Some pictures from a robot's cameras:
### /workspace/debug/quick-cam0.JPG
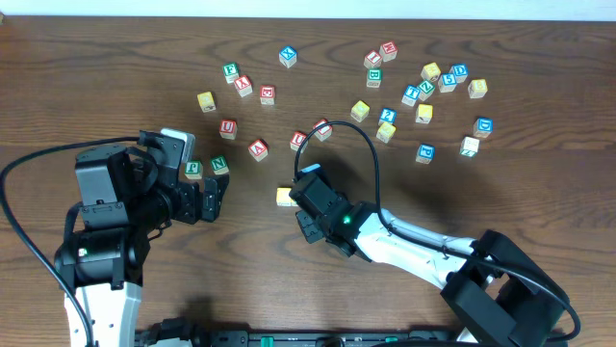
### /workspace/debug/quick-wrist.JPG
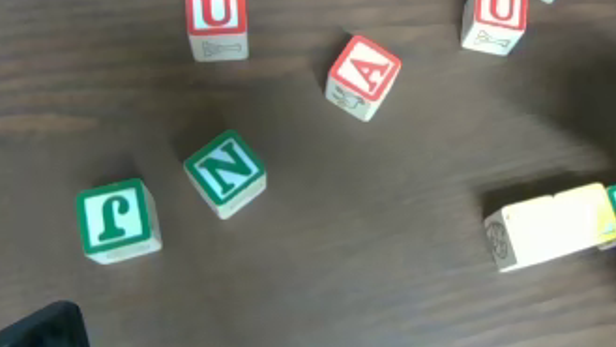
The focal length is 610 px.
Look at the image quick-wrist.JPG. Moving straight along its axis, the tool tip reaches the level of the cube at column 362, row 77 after 0.222 meters.
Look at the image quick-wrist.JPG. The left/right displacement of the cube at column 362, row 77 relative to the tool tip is 0.007 meters left.
